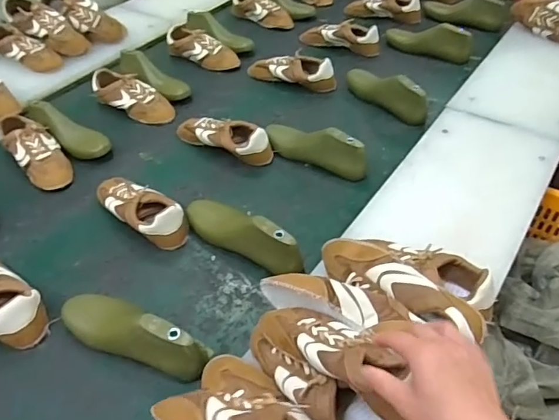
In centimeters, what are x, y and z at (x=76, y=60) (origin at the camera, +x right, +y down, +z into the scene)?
(-54.8, -40.4, 124.7)

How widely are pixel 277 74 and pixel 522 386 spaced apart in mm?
851

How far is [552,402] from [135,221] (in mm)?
743

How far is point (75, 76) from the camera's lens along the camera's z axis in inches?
48.40

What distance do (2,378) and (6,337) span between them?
0.06 meters

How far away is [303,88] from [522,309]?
720 mm

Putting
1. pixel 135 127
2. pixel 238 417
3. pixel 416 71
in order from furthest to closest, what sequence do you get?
pixel 416 71 > pixel 135 127 > pixel 238 417

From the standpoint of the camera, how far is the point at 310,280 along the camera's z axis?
23.93 inches

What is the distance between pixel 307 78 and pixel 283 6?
46.2 centimetres

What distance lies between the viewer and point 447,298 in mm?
590

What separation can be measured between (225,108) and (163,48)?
361 millimetres

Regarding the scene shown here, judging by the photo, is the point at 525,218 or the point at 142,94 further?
the point at 142,94

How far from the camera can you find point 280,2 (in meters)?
1.49

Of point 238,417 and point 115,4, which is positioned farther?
point 115,4

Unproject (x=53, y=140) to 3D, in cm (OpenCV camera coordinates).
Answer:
(-48.6, -15.0, 99.2)

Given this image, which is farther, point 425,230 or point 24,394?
point 425,230

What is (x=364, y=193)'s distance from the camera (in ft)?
2.95

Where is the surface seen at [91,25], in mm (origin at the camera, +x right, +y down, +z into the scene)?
(-523, -514, 1277)

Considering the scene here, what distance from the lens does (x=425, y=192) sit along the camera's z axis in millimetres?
856

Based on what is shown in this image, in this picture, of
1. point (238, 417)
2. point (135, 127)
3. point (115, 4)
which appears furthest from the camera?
point (115, 4)

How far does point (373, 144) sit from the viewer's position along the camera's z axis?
1.02 metres

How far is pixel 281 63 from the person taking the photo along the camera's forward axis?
3.862ft

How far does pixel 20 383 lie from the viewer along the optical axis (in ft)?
2.13
